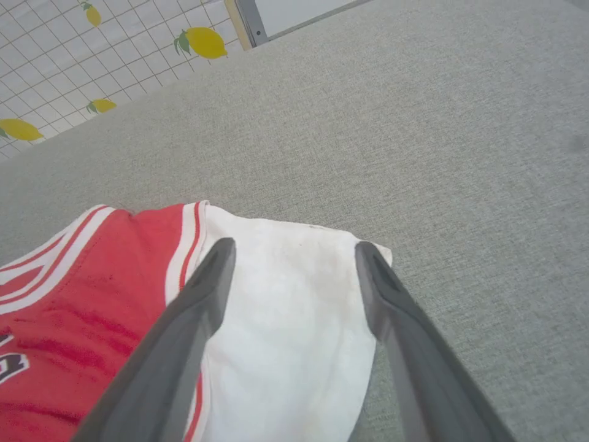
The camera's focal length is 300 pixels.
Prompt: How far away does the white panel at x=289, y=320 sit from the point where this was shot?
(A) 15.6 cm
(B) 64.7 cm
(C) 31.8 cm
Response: A

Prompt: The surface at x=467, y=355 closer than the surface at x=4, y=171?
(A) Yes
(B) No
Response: A

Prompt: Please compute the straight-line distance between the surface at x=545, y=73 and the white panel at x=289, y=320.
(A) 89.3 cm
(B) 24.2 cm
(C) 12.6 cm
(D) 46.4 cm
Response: B

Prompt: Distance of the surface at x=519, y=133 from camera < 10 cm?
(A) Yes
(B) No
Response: B

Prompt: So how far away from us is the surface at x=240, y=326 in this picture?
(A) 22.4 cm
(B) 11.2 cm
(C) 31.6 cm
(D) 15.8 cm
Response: D

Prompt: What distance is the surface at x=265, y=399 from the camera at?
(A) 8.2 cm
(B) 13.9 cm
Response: B

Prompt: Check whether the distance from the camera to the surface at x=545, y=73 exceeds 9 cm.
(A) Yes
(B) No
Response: A

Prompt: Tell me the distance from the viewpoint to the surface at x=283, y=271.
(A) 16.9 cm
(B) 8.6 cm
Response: A

